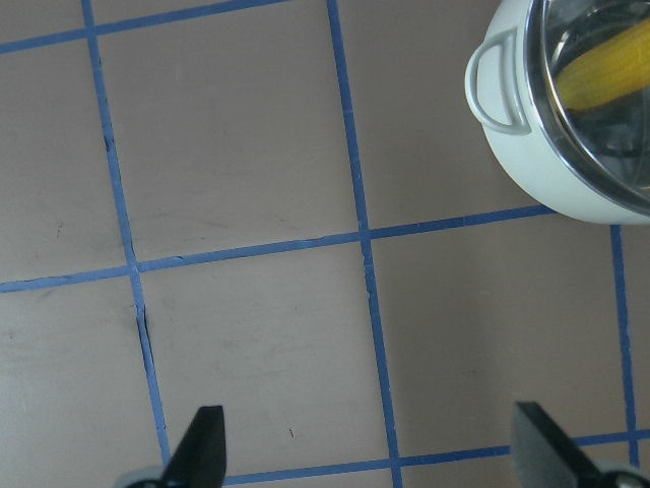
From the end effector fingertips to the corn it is 13 inches.
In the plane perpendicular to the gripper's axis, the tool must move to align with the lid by 8 inches to the right and 8 inches up.
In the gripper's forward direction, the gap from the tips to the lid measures 9 inches.
